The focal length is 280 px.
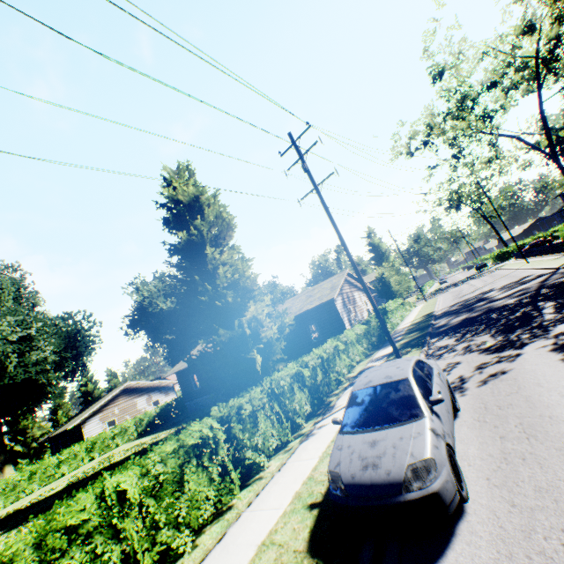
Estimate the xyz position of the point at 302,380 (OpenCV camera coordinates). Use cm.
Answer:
(85, 405, 1162)

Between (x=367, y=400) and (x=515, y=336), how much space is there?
320 inches

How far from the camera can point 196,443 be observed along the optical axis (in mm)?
7105

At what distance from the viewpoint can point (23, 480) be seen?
21516mm

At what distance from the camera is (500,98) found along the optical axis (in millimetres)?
26531

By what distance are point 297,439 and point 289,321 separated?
1222cm

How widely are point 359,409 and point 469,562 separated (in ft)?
8.19

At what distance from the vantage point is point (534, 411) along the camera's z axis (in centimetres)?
547

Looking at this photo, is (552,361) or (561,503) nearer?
(561,503)

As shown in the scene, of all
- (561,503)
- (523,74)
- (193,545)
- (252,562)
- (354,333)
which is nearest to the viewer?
(561,503)

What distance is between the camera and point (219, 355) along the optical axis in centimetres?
2159

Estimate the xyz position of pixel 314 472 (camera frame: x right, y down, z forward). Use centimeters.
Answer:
(74, 440, 650)

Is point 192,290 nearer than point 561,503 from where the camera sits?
No

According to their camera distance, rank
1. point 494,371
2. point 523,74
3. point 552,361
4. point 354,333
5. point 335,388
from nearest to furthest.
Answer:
point 552,361
point 494,371
point 335,388
point 354,333
point 523,74

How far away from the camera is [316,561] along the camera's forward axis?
402 cm

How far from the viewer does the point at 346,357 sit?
53.0 ft

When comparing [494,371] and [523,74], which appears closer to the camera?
[494,371]

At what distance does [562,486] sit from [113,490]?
6.94 m

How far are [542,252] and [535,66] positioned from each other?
69.1ft

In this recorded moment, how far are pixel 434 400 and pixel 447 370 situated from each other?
5.81 meters

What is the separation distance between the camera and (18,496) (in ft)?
69.3

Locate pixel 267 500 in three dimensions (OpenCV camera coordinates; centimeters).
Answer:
(-32, 480, 618)

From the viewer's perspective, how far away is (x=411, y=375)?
562 centimetres
